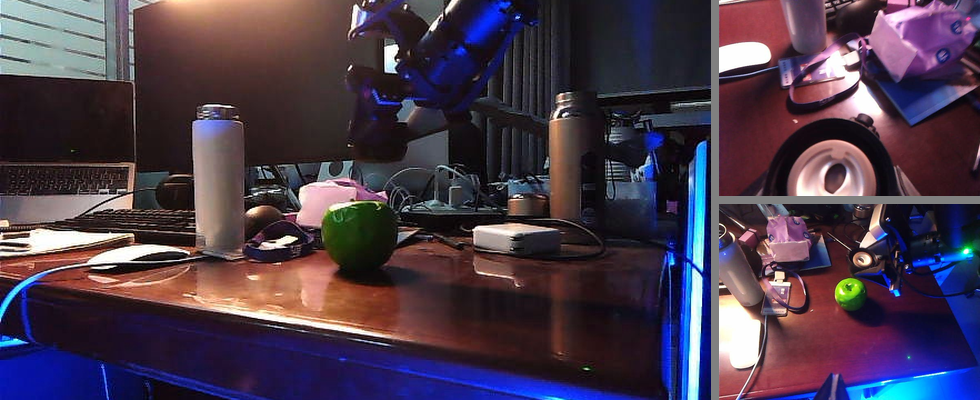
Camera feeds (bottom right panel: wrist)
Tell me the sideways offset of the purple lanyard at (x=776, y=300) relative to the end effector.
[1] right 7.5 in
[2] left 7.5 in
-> 2
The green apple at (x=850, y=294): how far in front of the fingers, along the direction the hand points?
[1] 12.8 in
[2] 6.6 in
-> 1
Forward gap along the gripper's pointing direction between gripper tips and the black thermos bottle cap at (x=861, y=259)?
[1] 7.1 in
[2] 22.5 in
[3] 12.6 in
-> 3
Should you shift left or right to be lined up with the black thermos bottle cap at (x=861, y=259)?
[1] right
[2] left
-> 1
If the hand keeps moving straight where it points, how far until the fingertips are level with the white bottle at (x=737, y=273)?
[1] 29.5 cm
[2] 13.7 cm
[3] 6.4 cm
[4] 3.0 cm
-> 1
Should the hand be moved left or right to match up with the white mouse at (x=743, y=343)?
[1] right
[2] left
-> 2
